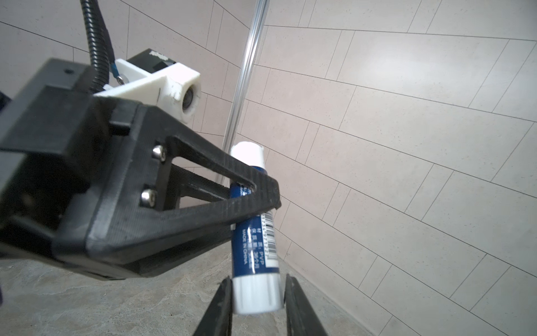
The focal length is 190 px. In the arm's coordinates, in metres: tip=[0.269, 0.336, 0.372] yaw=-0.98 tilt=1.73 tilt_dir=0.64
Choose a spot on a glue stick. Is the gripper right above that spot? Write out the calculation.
Glue stick: at (258, 298)
Going straight down, the gripper lands at: (256, 289)
Gap right in the picture ≈ -0.001 m
Gap up in the picture ≈ -0.009 m
Picture right, in the arm's axes = (cos(yaw), sin(yaw)) = (cos(-0.98), sin(-0.98)) = (0.557, -0.830)
Picture up, in the arm's axes = (-sin(yaw), cos(yaw)) = (0.830, 0.557)
Move = gap right × picture right + gap up × picture up = -0.001 × (0.557, -0.830) + (-0.009) × (0.830, 0.557) = (-0.008, -0.004) m
New position = tip + move = (0.269, 0.336) + (-0.008, -0.004) = (0.261, 0.332) m
Distance to move = √((-0.008)² + (-0.004)²) = 0.009 m
Lined up (within 0.02 m)? 0.009 < 0.02, so yes
